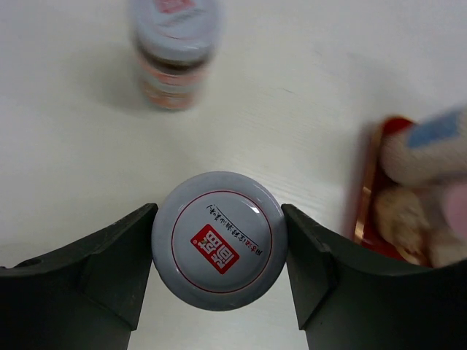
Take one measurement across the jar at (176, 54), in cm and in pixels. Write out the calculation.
Real span ≈ 5.5 cm
Opposite edges: (136, 54), (213, 54)
Span in the image = 213 − 136 = 77 px
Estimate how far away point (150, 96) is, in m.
0.250
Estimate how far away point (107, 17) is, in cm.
27.2
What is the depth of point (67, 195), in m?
0.236
